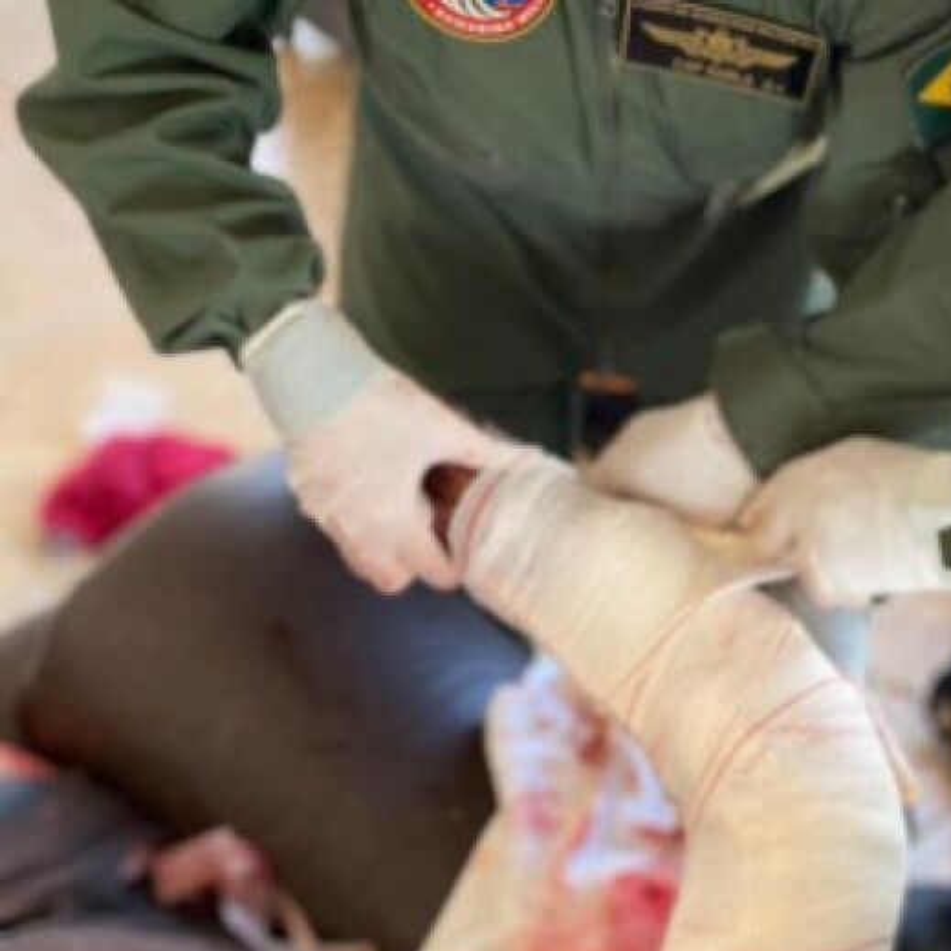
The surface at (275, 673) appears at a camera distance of 1.8m.
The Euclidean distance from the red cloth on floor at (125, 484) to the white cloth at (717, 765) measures 0.9m.
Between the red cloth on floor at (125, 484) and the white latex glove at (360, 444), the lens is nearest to the white latex glove.
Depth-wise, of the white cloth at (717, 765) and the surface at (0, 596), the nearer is the white cloth at (717, 765).
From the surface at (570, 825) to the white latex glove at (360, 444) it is 0.3m.
